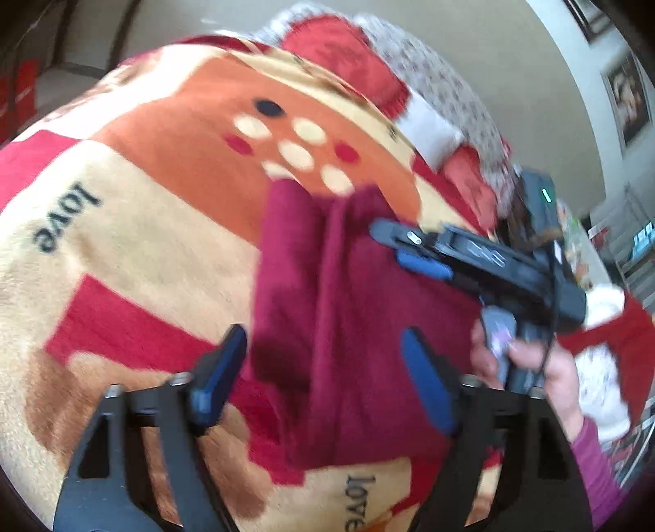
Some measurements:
Which is the far one, point (x=334, y=102) or point (x=273, y=158)?
a) point (x=334, y=102)
b) point (x=273, y=158)

a

Please report the distance between the lens and point (x=229, y=237).
a) 346 millimeters
b) 167 millimeters
c) 240 millimeters
d) 116 millimeters

b

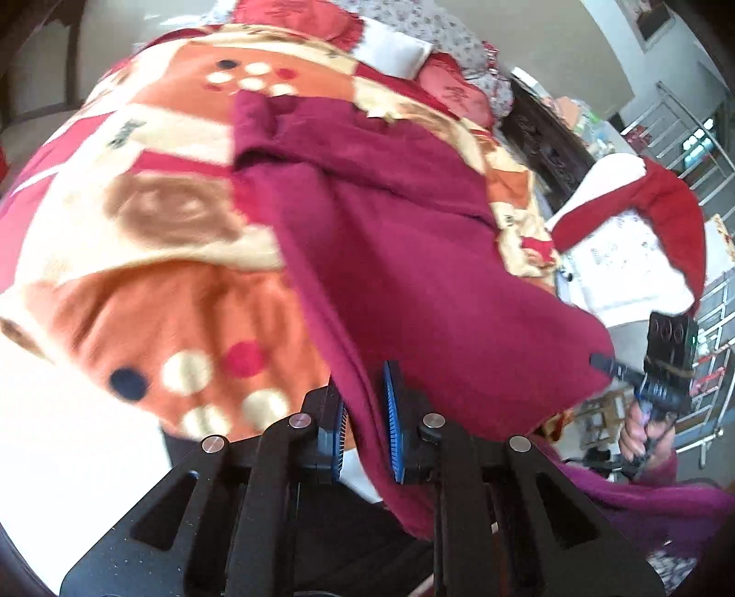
Which is the far one, point (x=562, y=203) or point (x=158, y=239)?
a) point (x=562, y=203)
b) point (x=158, y=239)

a

Please report the distance between the lens and point (x=247, y=347).
a) 202 millimeters
b) 132 millimeters

a

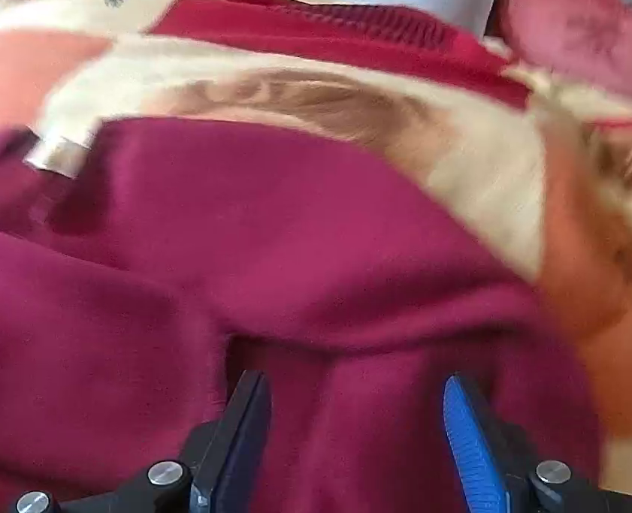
Which is the far one, point (x=503, y=71) or point (x=50, y=198)?
a) point (x=50, y=198)
b) point (x=503, y=71)

b

Please report the distance between the lens and point (x=273, y=7).
a) 362 millimeters
b) 753 millimeters

a

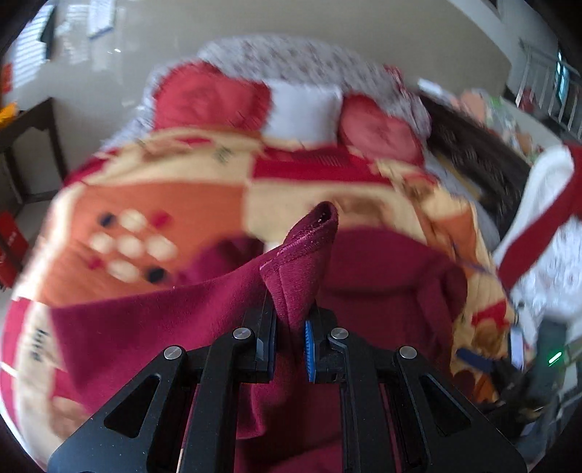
Which is the far one, point (x=226, y=53) or point (x=432, y=185)?
a) point (x=226, y=53)
b) point (x=432, y=185)

a

Please report the distance between the lens and point (x=187, y=166).
a) 346 millimeters
b) 226 millimeters

a

